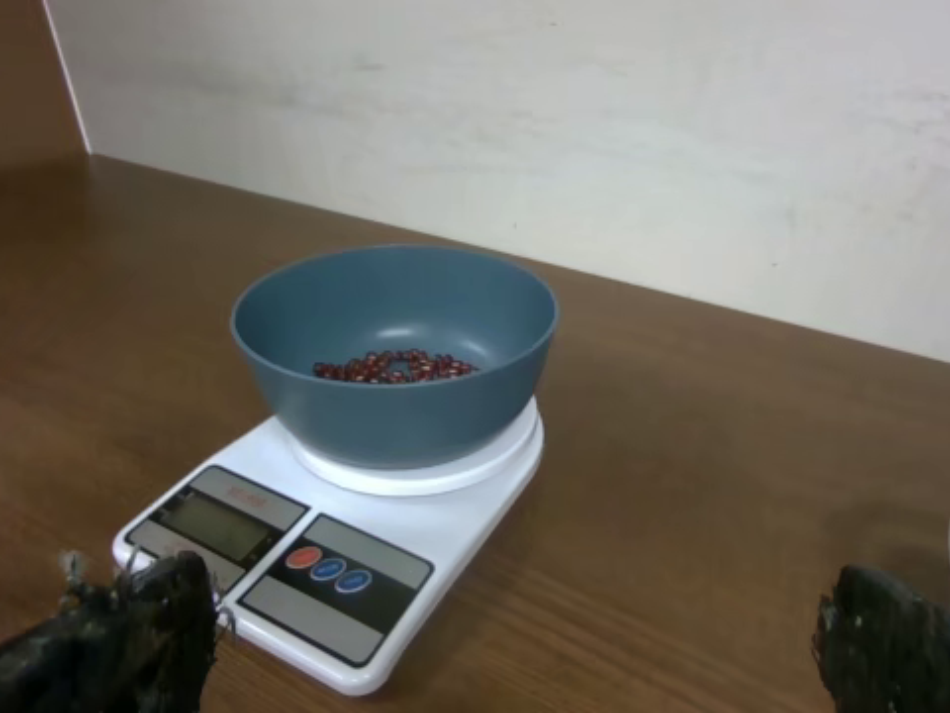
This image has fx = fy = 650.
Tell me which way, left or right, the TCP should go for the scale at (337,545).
left
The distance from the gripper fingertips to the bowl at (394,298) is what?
about 337 mm
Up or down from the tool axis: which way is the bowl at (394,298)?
down
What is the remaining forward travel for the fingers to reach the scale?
about 163 mm
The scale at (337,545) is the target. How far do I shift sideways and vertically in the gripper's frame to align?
left: 90 mm / down: 134 mm
